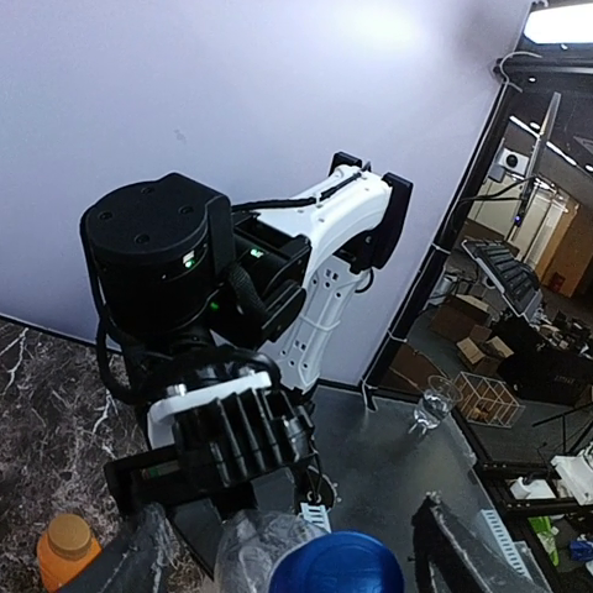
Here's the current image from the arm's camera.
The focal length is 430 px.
<question>If you counted objects on each side of the photo's vertical midline, which side's count, left or right, would leave out the orange bottle at column 67, row 549?</question>
<answer>right</answer>
<question>If a photographer sorted just the orange bottle at column 67, row 549 and the blue cap at column 345, row 561 into near and far layers, would the orange bottle at column 67, row 549 go in the foreground or the background?</question>
<answer>the background</answer>
<question>Which direction word would guide someone correctly about where the blue cap at column 345, row 561 is relative to the orange bottle at column 67, row 549, right or left?</question>
<answer>right</answer>
